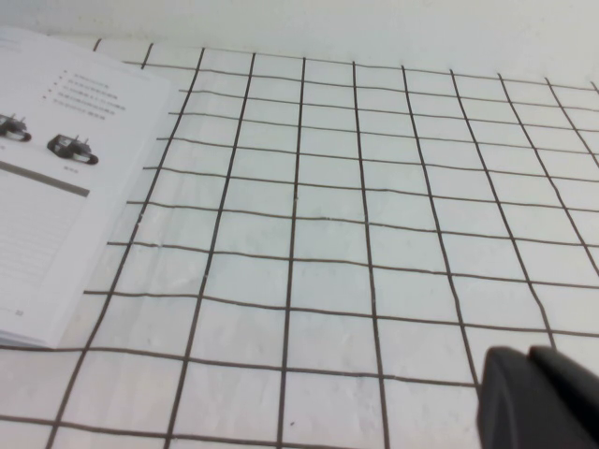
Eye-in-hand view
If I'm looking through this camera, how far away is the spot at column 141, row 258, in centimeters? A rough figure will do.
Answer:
32cm.
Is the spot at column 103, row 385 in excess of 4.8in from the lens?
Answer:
Yes.
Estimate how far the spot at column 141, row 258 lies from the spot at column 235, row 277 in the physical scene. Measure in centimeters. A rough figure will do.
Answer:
5cm.
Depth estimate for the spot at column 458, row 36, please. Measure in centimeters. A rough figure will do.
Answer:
52cm.
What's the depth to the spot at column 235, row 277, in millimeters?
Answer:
314mm.
